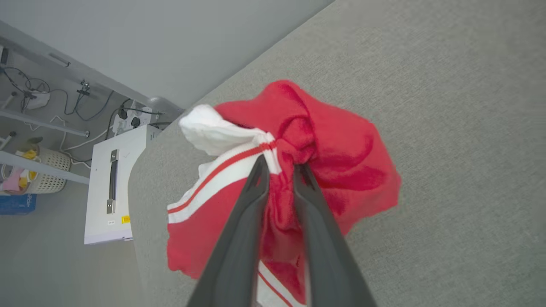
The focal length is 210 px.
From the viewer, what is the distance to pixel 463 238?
0.17 meters

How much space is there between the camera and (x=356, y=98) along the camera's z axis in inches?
9.34

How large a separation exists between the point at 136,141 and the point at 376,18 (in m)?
0.69

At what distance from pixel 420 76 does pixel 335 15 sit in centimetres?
14.8

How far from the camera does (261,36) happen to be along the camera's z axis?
513 mm

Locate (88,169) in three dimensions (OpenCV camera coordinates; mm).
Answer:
(-858, 109, 945)

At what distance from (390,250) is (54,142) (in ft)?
5.17

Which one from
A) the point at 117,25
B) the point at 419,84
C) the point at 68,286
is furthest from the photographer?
the point at 68,286

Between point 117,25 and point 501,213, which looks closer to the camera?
point 501,213

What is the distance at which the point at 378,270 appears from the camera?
0.627 ft

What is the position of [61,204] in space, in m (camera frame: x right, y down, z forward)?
(-1.006, 0.275, 0.948)

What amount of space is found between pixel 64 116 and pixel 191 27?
1251 millimetres

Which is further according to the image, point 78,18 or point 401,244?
point 78,18

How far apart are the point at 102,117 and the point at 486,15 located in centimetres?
135.1

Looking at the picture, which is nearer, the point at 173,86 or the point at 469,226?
the point at 469,226

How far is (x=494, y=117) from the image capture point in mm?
186

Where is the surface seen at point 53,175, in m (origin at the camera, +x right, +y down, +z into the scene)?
(-0.807, 0.105, 0.730)

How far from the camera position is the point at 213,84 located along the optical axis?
59.0 centimetres

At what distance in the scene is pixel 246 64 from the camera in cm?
57.1

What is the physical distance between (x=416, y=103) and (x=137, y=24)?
18.75 inches

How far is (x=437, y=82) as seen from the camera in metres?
0.21

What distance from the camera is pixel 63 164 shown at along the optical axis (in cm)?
94.8

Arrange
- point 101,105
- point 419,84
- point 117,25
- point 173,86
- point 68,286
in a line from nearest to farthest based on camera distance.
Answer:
point 419,84 < point 117,25 < point 173,86 < point 68,286 < point 101,105
